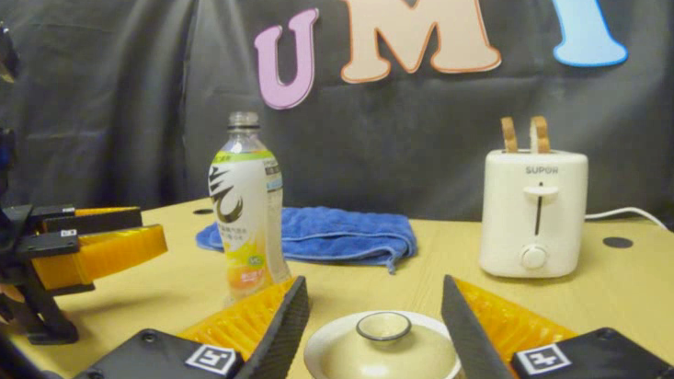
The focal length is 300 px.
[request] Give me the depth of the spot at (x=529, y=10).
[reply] Approximately 43.5 cm.
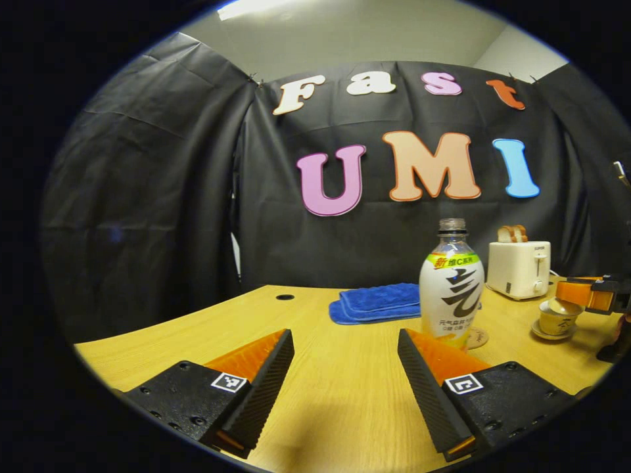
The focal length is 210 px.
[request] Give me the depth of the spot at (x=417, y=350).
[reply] Approximately 10.2 cm.
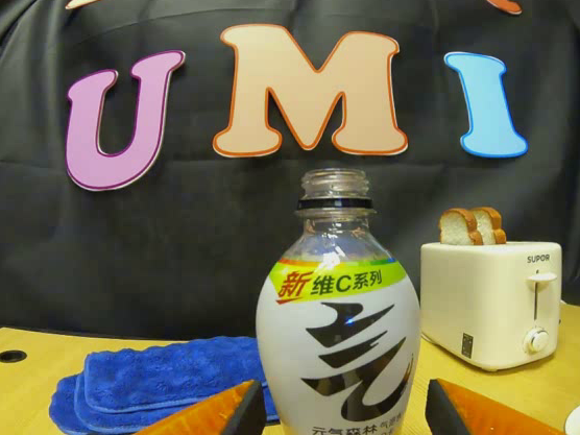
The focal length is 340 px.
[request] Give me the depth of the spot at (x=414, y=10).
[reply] Approximately 64.8 cm.
